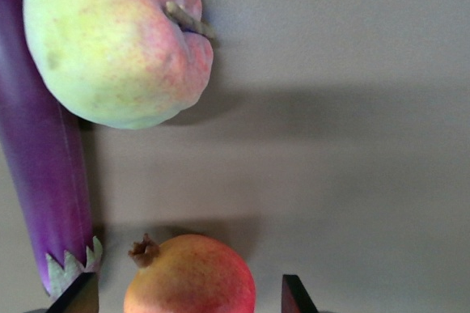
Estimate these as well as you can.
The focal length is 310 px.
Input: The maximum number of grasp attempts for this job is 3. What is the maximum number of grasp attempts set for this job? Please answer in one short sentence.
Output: The maximum number of grasp attempts is 3.
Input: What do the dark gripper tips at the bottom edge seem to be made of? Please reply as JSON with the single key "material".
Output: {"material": "plastic or rubber"}
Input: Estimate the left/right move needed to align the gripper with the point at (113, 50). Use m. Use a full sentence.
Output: Laterally, the point at (113, 50) lies away from the gripper tips by 0.024 m left.
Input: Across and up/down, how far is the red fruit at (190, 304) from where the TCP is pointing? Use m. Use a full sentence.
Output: You point straight at the red fruit at (190, 304) after moving 0.001 m left and 0.009 m down.
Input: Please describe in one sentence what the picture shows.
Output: The picture shows a long purple eggplant, a pale green and pink fruit with a stem, and a reddish-yellow pomegranate on a plain greyish-brown surface, with dark gripper tips at the bottom edge.
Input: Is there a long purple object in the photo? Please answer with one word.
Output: Yes
